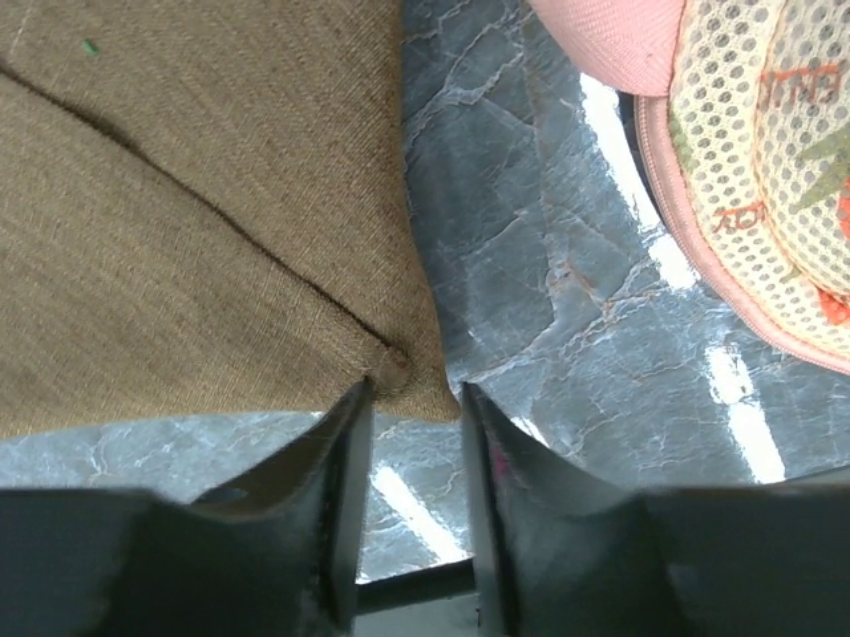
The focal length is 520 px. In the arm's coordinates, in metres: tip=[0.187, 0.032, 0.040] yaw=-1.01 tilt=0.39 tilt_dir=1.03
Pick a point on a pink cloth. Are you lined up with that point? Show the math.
Pink cloth: pixel (620, 40)
Where the gripper would land: (417, 386)
Offset right in the picture: about 0.043 m
Offset up in the picture: about 0.089 m
Picture right, in the arm's axes = (cos(yaw), sin(yaw)) = (cos(-1.01), sin(-1.01)) = (0.532, -0.847)
Picture up, in the arm's axes = (-sin(yaw), cos(yaw)) = (0.847, 0.532)
Move = offset right * picture right + offset up * picture up = 0.043 * (0.532, -0.847) + 0.089 * (0.847, 0.532) = (0.098, 0.011) m
Goal = tip + move = (0.187, 0.032) + (0.098, 0.011) = (0.285, 0.043) m
Length of the move = sqrt(0.098^2 + 0.011^2) = 0.099 m
Lined up (within 0.02 m)? 0.099 >= 0.02, so no
